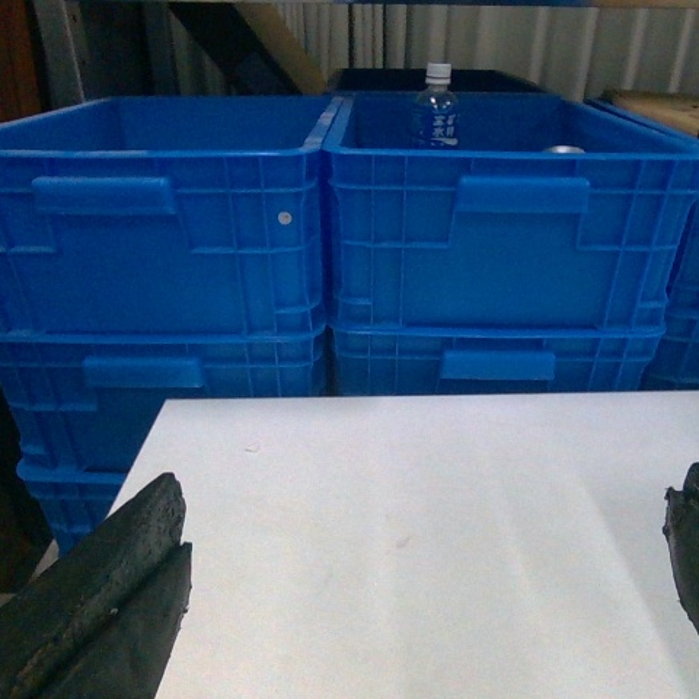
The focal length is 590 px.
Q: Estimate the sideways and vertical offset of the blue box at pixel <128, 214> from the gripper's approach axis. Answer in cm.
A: In the gripper's frame, pointing the fingers straight at the blue box at pixel <128, 214> calls for a shift of 19.9 cm left and 6.3 cm down.
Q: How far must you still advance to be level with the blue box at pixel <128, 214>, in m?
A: The blue box at pixel <128, 214>: 0.378 m.
